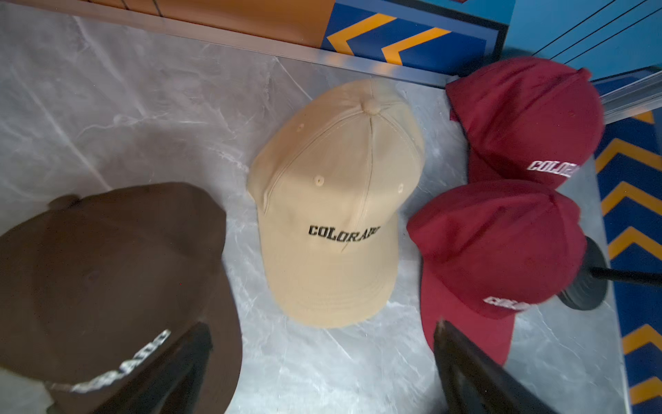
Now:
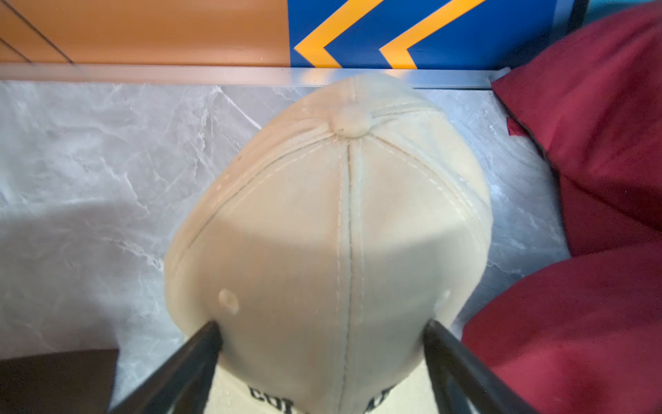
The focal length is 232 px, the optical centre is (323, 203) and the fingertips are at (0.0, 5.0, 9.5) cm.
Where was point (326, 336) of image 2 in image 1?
[357, 198]
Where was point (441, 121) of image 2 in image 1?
[408, 110]
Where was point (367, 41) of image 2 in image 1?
[374, 42]
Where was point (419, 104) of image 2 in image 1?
[399, 100]
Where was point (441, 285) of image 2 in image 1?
[400, 181]
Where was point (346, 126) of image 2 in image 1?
[370, 109]
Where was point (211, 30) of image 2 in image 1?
[276, 16]
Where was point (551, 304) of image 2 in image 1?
[447, 200]
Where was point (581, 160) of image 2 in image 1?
[480, 139]
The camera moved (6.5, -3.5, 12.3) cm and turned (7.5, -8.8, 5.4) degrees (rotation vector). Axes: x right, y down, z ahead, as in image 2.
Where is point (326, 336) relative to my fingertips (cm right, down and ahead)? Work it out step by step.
In image 1: (357, 198)
Lens distortion: small, but non-square pixels can throw off triangulation
Depth by eye ≈ 7.7 cm
Right of the camera ≈ 0.1 cm
Down from the camera ≈ 4.2 cm
Offset = (right, down, depth) − fingertips = (0.1, 4.2, 7.7) − (0.0, 5.0, 9.5) = (0.1, -0.8, -1.8) cm
Between the fingers? maybe
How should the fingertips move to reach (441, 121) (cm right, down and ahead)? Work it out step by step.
In image 1: (408, 110)
Lens distortion: small
Without the rotation = (408, 110) rotated by (-7.5, 8.8, -5.4) degrees = (438, 129)
Disparity in y = 129 − 121 = 8 px, too small to triangulate
Depth by eye ≈ 10.8 cm
Right of the camera ≈ 5.5 cm
Down from the camera ≈ -3.6 cm
Offset = (right, down, depth) − fingertips = (5.5, -3.6, 10.8) − (0.0, 5.0, 9.5) = (5.5, -8.6, 1.3) cm
Between the fingers? no
